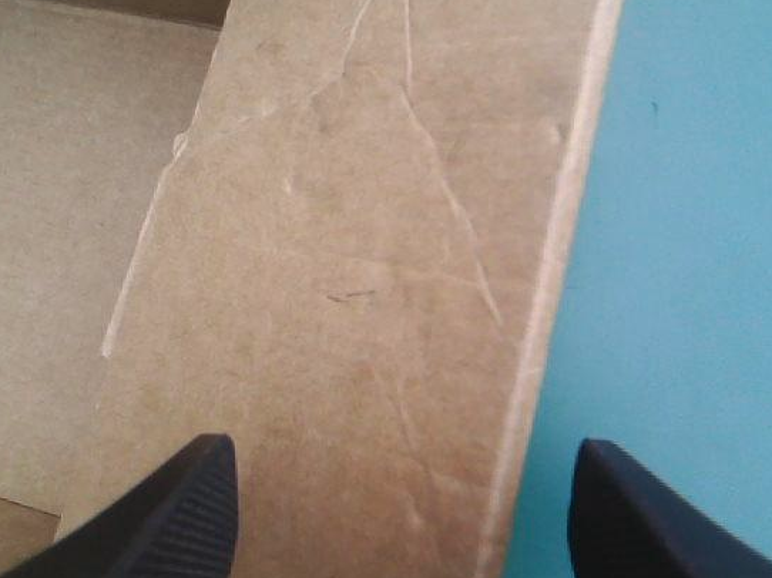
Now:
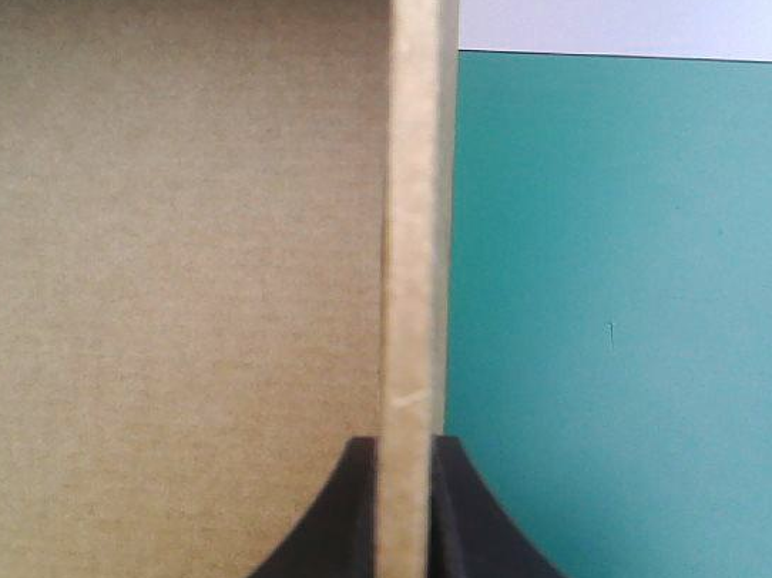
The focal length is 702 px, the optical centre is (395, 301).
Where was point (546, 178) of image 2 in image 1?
out of view
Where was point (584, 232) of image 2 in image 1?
out of view
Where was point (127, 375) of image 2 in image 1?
out of view
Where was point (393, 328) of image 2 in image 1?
moved
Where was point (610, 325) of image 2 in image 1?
[640, 102]
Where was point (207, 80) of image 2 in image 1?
out of view
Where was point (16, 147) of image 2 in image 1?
out of view
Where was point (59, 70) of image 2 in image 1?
out of view
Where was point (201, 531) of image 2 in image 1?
out of view
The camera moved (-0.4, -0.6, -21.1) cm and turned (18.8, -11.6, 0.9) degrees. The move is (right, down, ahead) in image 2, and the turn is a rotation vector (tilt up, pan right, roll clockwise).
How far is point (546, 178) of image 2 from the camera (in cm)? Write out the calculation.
Same point in image 1: out of view, so can't triangulate
Depth ≈ 50.1 cm
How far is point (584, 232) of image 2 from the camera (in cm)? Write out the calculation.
Same point in image 1: out of view, so can't triangulate
Depth ≈ 47.0 cm
